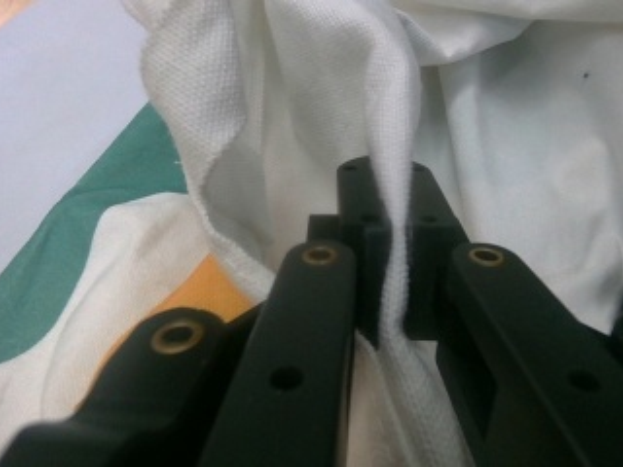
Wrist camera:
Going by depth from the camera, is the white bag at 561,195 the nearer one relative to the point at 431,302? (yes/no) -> no
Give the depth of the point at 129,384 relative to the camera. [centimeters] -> approx. 5.7 cm
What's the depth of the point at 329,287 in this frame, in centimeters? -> approx. 7.2 cm
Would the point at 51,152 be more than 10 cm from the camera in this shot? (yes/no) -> yes
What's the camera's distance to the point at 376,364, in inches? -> approx. 3.4 in
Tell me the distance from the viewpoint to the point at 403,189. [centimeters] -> approx. 9.6 cm
